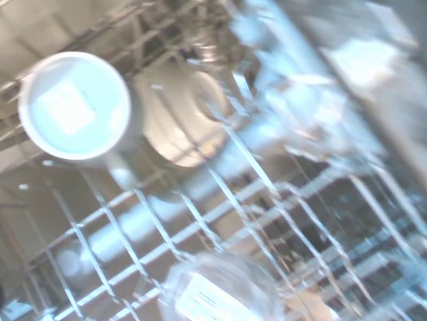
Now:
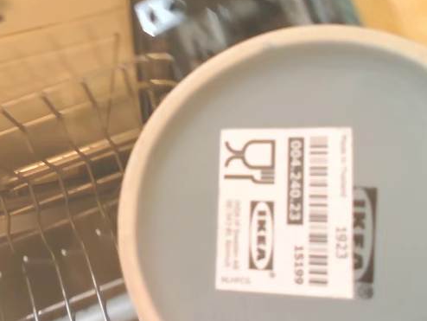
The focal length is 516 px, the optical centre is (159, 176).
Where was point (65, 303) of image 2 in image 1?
[104, 209]
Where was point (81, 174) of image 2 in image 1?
hidden
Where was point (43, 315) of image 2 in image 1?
[84, 227]
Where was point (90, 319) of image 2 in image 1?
[136, 220]
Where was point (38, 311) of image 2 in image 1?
[77, 224]
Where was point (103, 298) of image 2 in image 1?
[144, 194]
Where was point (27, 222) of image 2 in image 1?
hidden
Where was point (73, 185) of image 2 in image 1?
hidden
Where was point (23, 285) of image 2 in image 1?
[54, 201]
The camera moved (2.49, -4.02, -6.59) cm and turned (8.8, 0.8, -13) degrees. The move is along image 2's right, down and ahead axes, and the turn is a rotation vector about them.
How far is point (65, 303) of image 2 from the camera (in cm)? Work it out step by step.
In image 1: (104, 209)
Lens distortion: small
Without the rotation = (104, 209) rotated by (-8.8, -0.8, 13) degrees = (80, 275)
Parallax in y = 275 - 303 = -28 px
Pixels from centre = 275 - 176 = 99 px
Depth = (focal length · move down - pixels from centre · move ahead) / parallax = (516 · (-4.02) - 99 · (-6.59)) / (-28) = (-2074.32 - (-652.41)) / (-28) = -1421.91 / (-28) = 50.8 cm
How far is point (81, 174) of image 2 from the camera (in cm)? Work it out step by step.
In image 1: hidden, so can't triangulate
Estimated depth ≈ 54.9 cm
